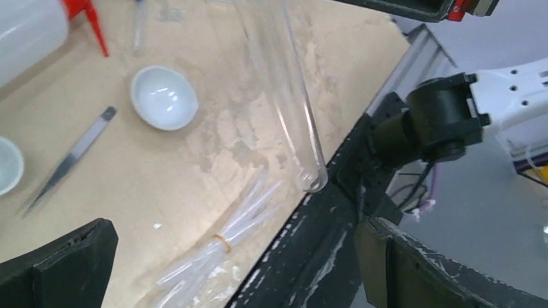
<question>After going 47 centimetres forward, am I still short of the smaller white bowl located at (165, 101)?</question>
<answer>no</answer>
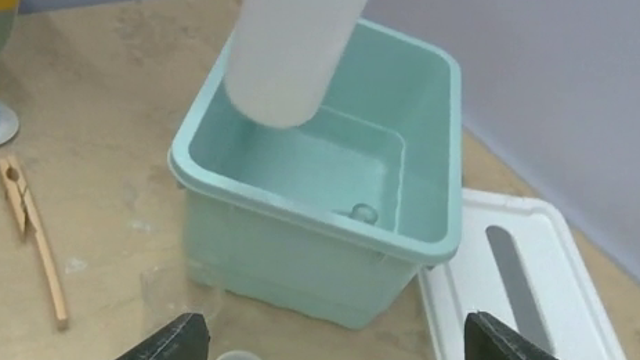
<question>After going 8 centimetres forward, am I still short of the teal tub located at (344, 225)?</question>
<answer>yes</answer>
